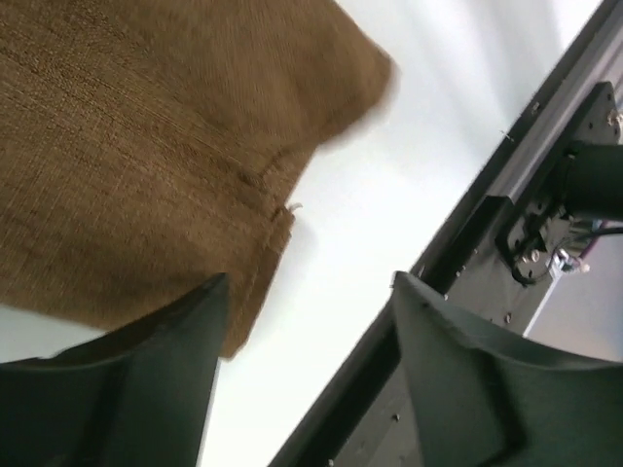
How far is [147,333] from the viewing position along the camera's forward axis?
8.8 cm

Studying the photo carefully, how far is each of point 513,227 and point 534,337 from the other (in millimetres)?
134

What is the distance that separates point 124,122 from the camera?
0.452 ft

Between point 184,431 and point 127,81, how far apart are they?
0.117 m

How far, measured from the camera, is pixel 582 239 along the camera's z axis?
1.177 ft

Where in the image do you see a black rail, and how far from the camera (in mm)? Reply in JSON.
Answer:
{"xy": [467, 244], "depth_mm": 286}

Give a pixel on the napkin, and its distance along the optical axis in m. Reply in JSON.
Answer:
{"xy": [147, 146], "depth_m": 0.143}

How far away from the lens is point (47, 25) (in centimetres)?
12.3

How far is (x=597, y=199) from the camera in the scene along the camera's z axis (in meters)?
0.296

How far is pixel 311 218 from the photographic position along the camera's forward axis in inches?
7.89

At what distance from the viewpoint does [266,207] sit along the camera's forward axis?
0.173 metres

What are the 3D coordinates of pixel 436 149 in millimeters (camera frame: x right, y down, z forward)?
(79, -51, 248)

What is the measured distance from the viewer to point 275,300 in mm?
195

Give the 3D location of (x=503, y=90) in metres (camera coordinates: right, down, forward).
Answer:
(0.138, -0.100, 0.280)

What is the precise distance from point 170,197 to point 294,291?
82mm

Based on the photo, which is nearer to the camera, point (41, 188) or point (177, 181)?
point (41, 188)

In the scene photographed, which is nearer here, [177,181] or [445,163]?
[177,181]

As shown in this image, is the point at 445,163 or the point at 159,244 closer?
the point at 159,244

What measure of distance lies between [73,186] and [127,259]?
0.032 m
